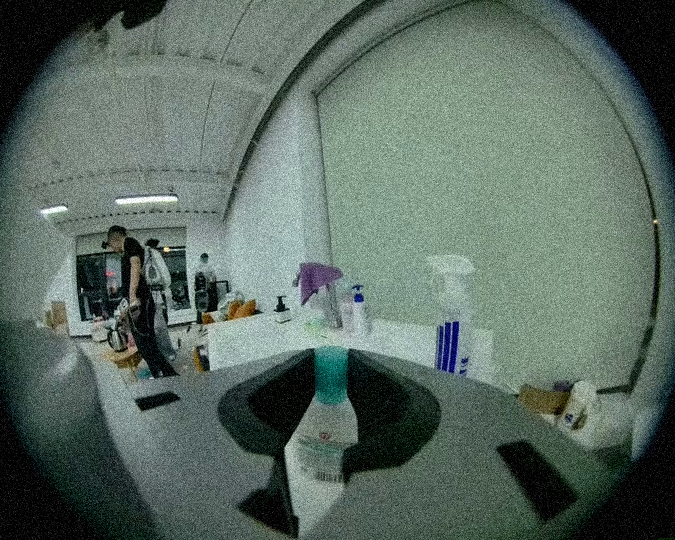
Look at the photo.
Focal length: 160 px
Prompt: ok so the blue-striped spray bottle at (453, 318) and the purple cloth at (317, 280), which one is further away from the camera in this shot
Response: The purple cloth

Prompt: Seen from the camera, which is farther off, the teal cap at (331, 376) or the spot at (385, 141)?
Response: The spot at (385, 141)

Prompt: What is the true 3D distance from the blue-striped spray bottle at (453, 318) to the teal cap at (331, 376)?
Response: About 211 mm

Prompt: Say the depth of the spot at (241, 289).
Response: About 2365 mm

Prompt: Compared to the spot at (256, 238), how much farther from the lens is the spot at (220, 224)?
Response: About 2278 mm

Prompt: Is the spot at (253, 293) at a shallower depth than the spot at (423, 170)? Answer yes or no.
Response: No

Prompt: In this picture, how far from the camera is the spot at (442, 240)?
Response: About 523 mm

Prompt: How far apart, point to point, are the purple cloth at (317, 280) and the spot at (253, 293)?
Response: About 1597 mm

